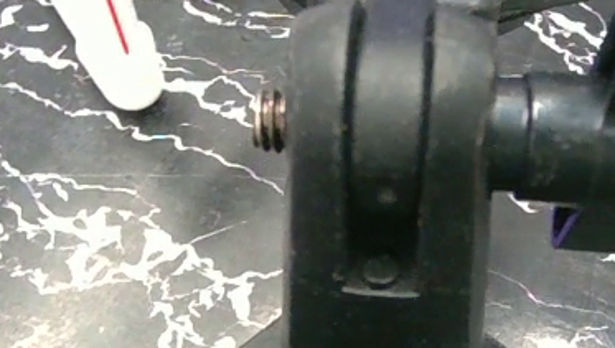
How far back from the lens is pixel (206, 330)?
~13.9 in
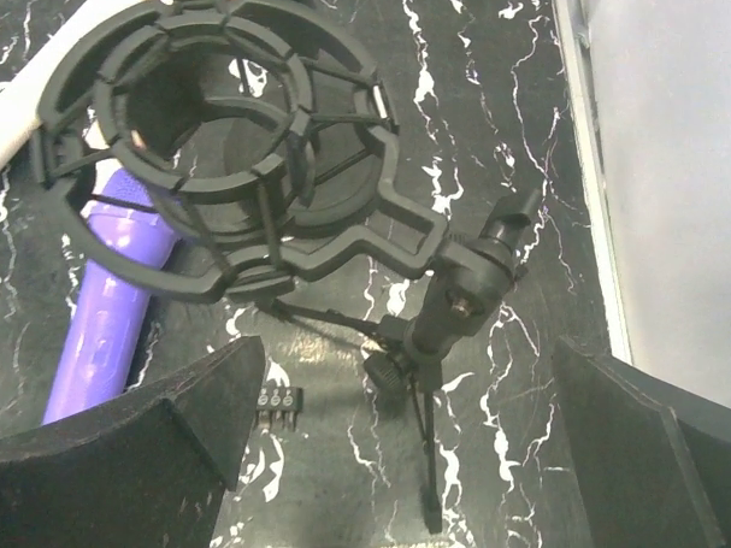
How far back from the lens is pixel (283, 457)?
~12.2 in
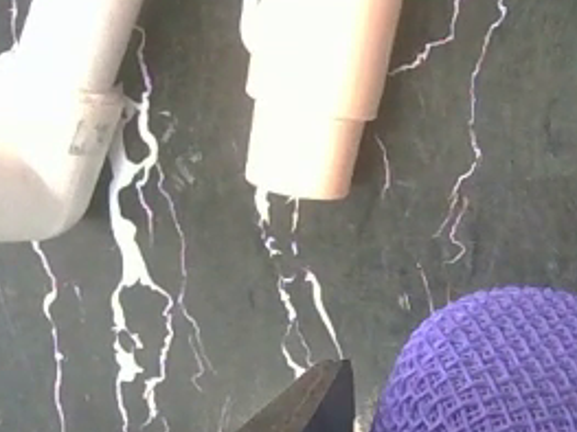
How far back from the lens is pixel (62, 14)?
~10.6 in
